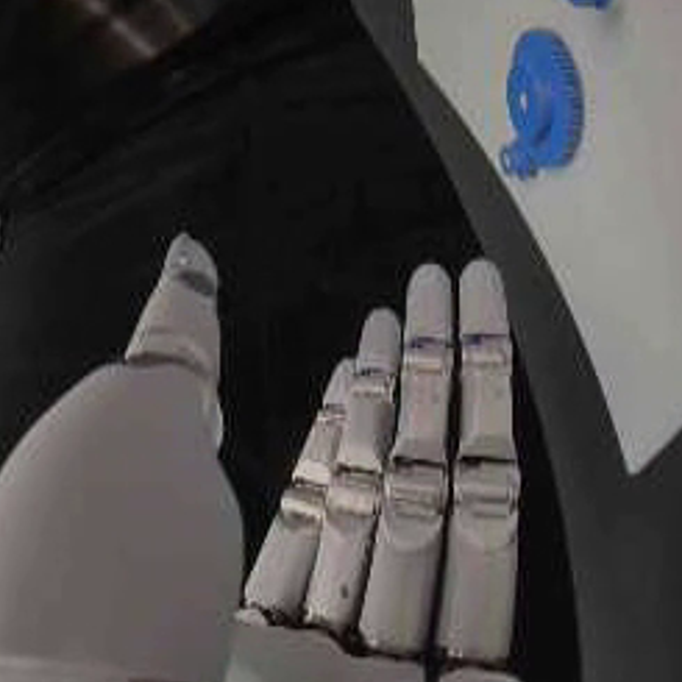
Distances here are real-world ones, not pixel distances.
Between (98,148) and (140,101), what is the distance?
8.51 inches

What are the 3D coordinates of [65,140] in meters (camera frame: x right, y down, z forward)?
(-0.980, -0.657, 1.110)

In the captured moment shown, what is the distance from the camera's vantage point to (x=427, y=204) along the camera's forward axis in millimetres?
847

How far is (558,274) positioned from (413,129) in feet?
2.689

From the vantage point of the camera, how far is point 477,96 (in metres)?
0.275

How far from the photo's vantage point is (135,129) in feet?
3.812

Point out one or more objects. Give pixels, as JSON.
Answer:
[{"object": "disc", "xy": [535, 98]}]

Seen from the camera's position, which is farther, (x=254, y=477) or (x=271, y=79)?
(x=271, y=79)

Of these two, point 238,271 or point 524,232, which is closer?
point 524,232

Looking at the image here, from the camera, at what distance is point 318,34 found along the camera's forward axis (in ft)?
3.636

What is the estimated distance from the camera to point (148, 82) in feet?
3.635

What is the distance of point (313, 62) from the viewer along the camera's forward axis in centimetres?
113.5

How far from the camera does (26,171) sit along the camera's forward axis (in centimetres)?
111.7

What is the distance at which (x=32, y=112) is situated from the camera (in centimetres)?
98.0

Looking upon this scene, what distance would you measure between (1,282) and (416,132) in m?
1.451

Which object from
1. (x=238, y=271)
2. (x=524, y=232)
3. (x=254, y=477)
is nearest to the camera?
(x=524, y=232)

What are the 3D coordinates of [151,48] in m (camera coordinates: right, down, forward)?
(-0.558, -0.804, 1.026)

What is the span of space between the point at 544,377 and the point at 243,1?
1.227 metres
